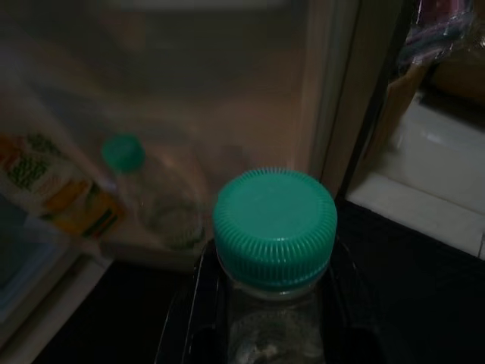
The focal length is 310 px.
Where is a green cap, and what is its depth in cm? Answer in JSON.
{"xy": [275, 216], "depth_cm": 7.0}
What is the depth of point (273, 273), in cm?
6.6
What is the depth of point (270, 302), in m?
0.078
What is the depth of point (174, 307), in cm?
7.3
